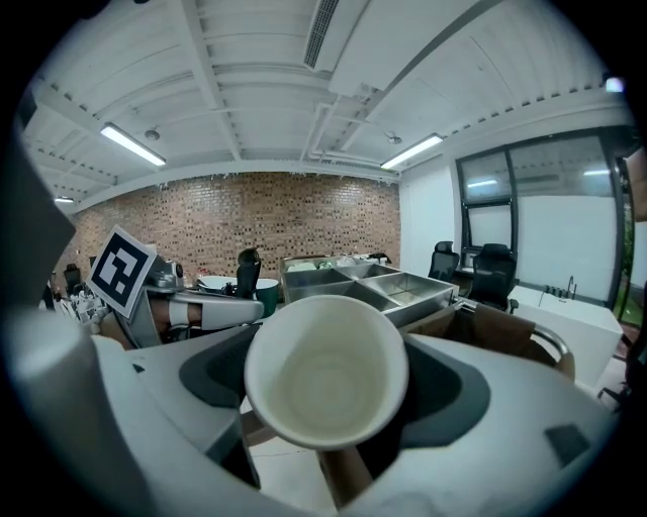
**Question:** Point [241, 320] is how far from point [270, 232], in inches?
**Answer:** Looks like 105.7 inches.

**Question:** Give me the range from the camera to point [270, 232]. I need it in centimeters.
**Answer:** 263.7 centimeters from the camera.

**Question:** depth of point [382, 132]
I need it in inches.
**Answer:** Close to 75.7 inches.

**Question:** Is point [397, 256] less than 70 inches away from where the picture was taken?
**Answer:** no

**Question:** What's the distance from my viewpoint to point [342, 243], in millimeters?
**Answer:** I'd estimate 3037 millimeters.

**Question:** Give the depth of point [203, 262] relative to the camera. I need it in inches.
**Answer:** I'd say 92.6 inches.

